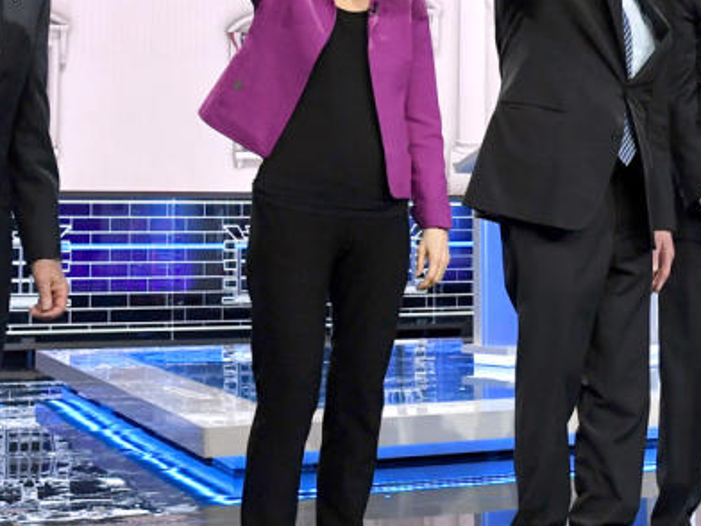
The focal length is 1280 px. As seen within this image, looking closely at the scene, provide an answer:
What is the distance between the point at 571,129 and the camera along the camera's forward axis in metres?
2.51

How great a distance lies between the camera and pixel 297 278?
93.3 inches

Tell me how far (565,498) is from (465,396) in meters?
3.26

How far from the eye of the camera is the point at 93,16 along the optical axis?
10468 mm

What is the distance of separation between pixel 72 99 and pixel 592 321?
8481 millimetres

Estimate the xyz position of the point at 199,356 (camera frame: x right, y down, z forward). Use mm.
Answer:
(-1006, 627, 8917)

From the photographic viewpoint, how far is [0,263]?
235 centimetres

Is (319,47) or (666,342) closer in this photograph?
(319,47)

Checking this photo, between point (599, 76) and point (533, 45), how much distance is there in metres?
0.15

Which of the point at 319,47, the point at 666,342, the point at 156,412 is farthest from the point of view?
the point at 156,412

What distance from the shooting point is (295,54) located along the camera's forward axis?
237cm

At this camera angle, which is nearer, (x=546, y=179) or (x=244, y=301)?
(x=546, y=179)

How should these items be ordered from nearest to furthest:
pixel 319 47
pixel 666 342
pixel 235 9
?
pixel 319 47 < pixel 666 342 < pixel 235 9

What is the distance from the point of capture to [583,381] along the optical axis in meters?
2.67

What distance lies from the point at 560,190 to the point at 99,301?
8.61 metres

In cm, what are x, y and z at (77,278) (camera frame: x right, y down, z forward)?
(-215, 11, 1061)

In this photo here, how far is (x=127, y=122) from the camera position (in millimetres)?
10658

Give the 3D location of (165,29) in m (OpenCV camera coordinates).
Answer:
(-1.50, -1.92, 10.66)

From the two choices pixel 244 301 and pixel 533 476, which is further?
pixel 244 301

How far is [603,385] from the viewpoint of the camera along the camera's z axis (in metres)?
2.61

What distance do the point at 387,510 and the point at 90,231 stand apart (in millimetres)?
7088

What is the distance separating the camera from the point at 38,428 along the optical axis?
6.32 metres

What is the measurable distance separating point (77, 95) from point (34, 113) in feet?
27.2
